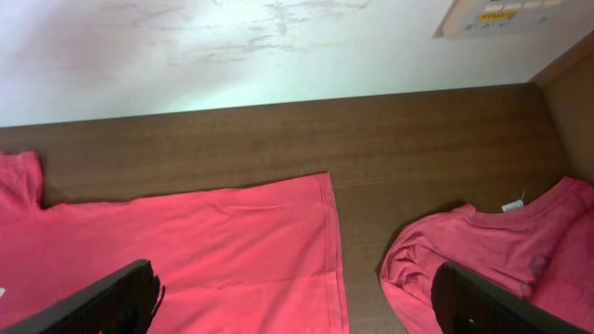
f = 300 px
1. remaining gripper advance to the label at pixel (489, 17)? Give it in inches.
11.7in.
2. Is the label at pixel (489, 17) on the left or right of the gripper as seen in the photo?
Right.
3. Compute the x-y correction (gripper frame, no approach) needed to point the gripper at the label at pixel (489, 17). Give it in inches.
Right by 8.4in, up by 3.3in.
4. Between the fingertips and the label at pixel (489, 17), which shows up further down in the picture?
The fingertips.
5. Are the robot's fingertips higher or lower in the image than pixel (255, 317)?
Higher.
